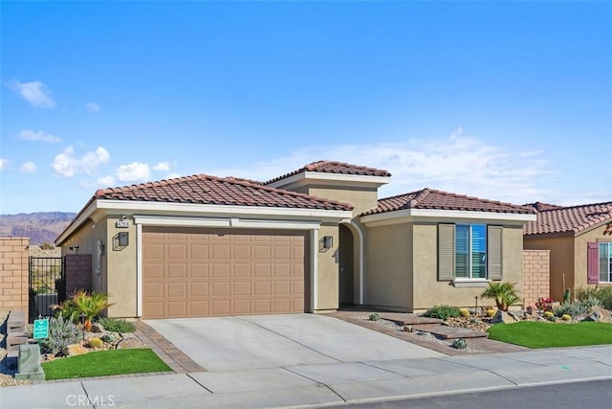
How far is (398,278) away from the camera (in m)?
20.1

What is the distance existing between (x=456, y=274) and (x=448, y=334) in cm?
466

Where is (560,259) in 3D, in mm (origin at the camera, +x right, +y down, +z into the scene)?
(8807, 1884, 23750)

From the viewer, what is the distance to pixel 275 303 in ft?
60.8

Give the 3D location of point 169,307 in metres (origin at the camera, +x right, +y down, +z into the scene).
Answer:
(-3.39, 2.57, 17.11)

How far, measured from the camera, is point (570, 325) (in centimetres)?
1827

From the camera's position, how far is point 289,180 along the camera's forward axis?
21984 mm

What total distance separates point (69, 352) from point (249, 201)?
6.95 meters

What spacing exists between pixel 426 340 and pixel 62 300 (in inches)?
396

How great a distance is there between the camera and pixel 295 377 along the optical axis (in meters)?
11.1

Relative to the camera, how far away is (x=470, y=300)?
20.3 m

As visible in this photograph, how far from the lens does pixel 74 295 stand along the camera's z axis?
17344 mm

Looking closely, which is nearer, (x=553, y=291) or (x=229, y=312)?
(x=229, y=312)

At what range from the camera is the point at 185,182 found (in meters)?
19.0

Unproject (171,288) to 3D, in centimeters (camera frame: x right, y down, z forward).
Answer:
(-335, 210, 1712)

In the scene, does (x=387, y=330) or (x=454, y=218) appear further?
(x=454, y=218)

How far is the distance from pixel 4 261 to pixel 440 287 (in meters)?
11.7

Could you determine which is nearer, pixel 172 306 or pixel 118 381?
pixel 118 381

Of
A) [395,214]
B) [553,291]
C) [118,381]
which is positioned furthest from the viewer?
[553,291]

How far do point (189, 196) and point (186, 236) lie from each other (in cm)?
101

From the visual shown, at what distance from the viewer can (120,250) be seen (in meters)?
16.5

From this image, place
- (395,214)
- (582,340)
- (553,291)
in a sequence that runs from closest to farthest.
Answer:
(582,340)
(395,214)
(553,291)

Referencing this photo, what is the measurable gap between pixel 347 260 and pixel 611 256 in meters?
9.26
